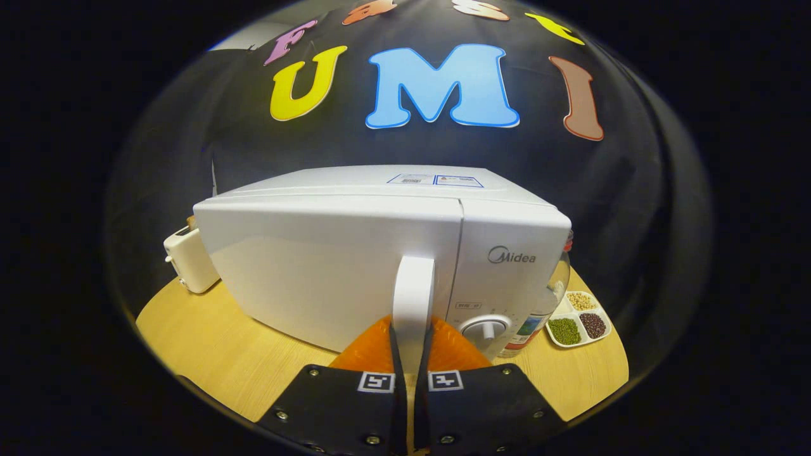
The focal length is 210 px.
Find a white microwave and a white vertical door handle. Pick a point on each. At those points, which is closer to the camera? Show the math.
White microwave: pixel (329, 266), depth ≈ 13.5 cm
White vertical door handle: pixel (414, 297), depth ≈ 10.6 cm
Depths: 10.6 < 13.5
Closer: white vertical door handle
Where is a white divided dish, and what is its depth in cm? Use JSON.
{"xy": [577, 320], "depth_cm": 24.5}
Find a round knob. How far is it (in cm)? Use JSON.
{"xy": [487, 328], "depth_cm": 13.6}
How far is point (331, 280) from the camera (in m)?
0.142
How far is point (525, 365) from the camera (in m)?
0.203
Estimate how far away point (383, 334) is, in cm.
10.8
